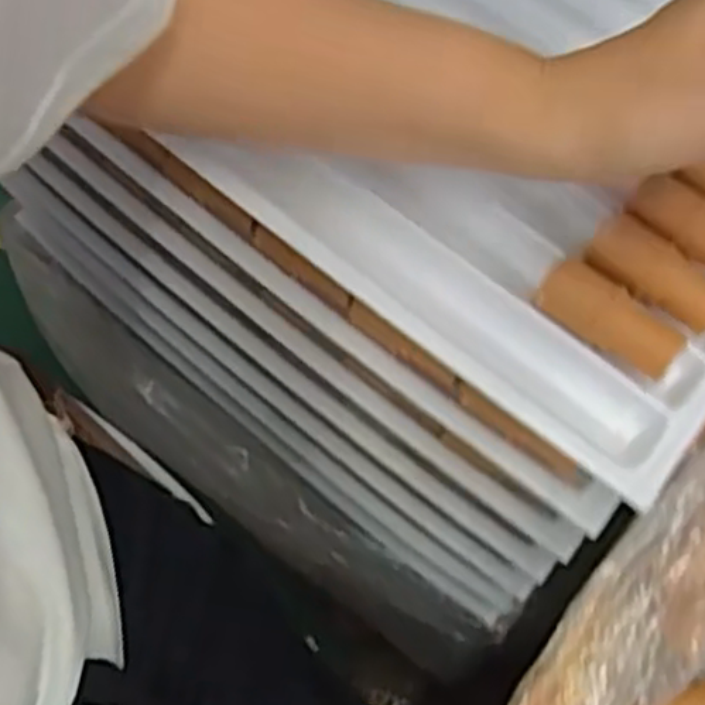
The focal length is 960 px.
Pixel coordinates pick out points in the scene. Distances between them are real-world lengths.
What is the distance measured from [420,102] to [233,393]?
1.142 feet

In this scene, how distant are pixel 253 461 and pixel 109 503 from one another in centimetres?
21.5

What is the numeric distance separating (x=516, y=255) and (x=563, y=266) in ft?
0.089

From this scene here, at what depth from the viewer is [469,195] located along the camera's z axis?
40.1 centimetres

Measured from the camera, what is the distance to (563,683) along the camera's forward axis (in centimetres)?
37.7

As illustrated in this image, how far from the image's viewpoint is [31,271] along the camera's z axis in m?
0.746

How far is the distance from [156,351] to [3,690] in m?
0.372

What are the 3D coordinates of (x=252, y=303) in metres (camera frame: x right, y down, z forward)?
(-0.051, -0.028, 0.494)

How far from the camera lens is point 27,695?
343 mm

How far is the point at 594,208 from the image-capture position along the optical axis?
39.9 centimetres

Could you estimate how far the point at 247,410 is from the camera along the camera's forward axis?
0.637m

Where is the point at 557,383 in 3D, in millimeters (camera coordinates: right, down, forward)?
(78, 10, 368)

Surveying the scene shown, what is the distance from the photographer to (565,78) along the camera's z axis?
30.8cm

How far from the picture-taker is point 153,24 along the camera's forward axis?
0.300 metres

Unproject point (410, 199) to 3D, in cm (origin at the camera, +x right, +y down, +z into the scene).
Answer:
(2.5, -6.6, 40.3)

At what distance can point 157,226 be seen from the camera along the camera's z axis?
20.06 inches
